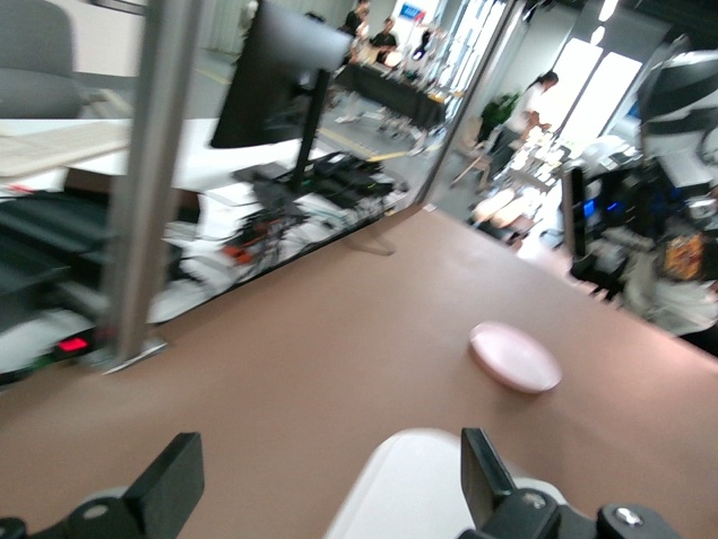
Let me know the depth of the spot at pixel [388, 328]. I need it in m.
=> 0.82
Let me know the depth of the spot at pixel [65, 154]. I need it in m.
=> 0.92
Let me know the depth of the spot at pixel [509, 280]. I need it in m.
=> 1.26
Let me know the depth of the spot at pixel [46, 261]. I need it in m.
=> 0.56
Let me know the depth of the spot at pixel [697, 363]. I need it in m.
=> 1.24
